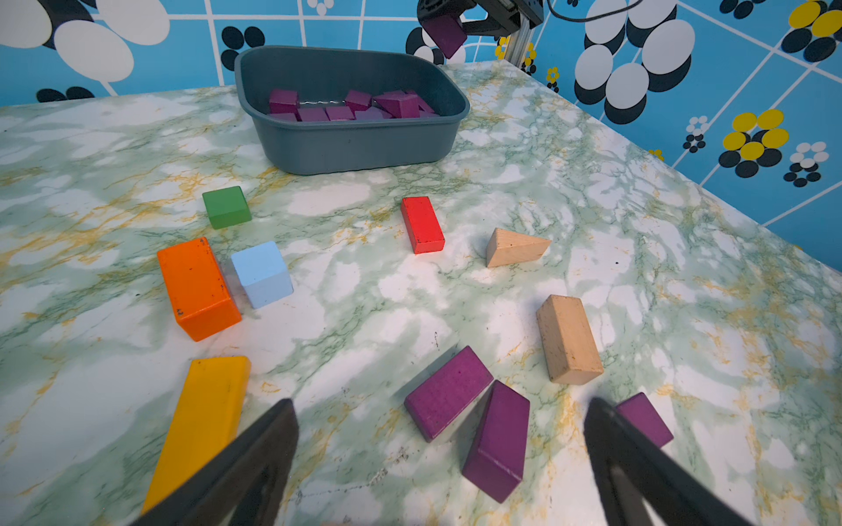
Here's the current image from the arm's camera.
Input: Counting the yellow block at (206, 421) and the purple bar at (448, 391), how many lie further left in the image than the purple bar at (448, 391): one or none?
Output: One
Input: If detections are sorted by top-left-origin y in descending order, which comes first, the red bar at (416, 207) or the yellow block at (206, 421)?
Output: The yellow block
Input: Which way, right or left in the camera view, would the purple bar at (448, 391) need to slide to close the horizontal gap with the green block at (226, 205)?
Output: Left
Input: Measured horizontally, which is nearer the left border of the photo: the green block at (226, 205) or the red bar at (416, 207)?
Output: The green block
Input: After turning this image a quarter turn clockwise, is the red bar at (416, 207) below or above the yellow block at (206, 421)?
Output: Below
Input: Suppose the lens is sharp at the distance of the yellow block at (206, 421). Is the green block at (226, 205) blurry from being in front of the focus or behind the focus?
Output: Behind the focus
